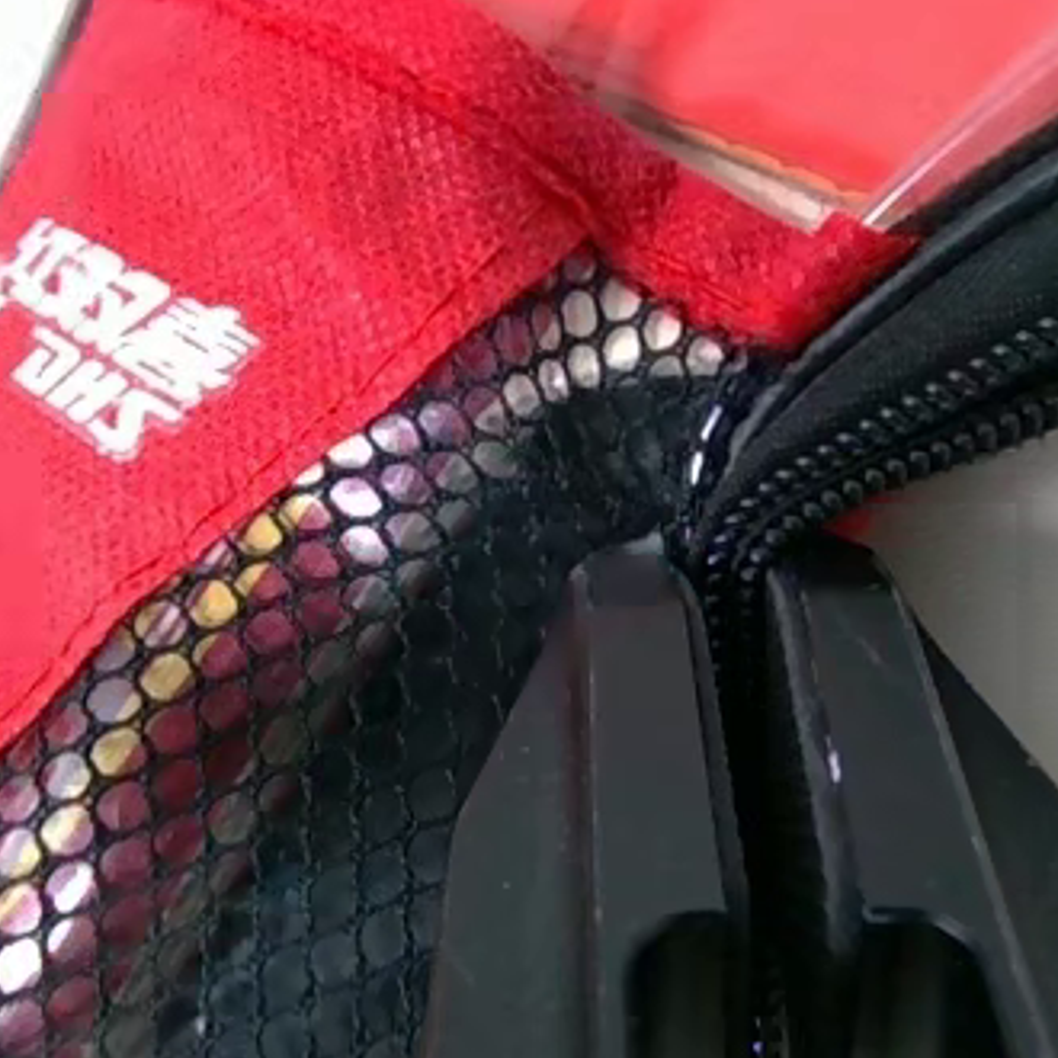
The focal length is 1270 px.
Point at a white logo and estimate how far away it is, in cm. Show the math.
Location: (126, 354)
Endpoints: (47, 407), (147, 273)
Apparent size = √((147 − 47)² + (407 − 273)²) = 167 px
True size ≈ 1.5 cm
Distance = focal length × true size ÷ apparent size = 1270 × 1.5 ÷ 167 = 11.4 cm
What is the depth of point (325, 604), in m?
0.097
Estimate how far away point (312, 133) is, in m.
0.103
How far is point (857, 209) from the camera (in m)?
0.096
